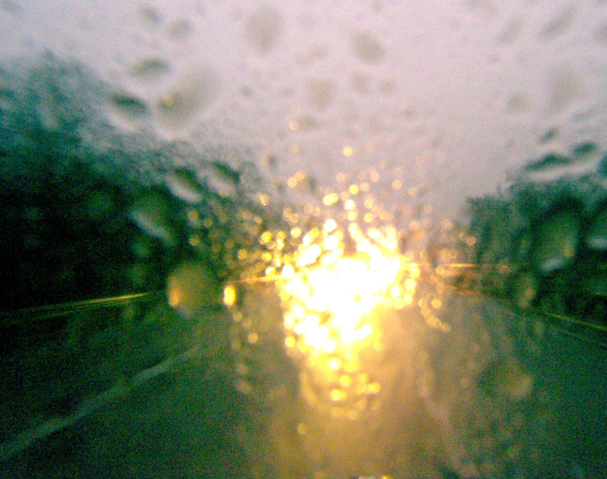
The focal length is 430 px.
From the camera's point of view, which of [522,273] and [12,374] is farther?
[522,273]

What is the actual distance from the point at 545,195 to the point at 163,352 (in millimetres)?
78534

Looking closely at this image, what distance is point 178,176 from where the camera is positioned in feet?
237

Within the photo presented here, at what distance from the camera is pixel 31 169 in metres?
39.7

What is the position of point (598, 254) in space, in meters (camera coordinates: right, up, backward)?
(39.02, -2.01, -52.16)

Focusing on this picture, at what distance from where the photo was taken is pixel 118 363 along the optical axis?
27.1 ft

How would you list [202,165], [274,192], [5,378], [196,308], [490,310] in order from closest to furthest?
[5,378] < [490,310] < [196,308] < [202,165] < [274,192]

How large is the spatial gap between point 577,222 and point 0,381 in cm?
7679

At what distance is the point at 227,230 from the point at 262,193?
895cm

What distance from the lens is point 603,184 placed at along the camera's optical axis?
68.1 metres

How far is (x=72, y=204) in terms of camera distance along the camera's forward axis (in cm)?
3647

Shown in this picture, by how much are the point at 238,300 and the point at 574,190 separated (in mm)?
72314

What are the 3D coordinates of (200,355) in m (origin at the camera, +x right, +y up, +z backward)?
(-1.91, -2.26, -8.62)

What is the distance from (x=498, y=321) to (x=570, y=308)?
2.78 meters

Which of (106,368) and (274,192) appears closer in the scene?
(106,368)

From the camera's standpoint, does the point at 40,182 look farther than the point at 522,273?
Yes

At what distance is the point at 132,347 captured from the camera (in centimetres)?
989

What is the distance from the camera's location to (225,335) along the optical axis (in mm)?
10834

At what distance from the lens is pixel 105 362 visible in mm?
8492

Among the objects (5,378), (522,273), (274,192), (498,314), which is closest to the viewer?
(5,378)

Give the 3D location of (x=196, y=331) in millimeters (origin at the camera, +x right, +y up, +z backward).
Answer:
(-2714, -2453, -11907)

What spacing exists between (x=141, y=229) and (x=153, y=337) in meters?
16.7

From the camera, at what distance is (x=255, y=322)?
12.9m
